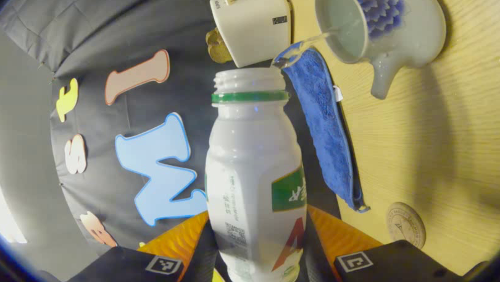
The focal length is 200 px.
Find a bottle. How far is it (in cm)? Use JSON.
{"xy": [255, 183], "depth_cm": 8.1}
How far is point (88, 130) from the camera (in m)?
0.631
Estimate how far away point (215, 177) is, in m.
0.090
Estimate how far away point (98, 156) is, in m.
0.605
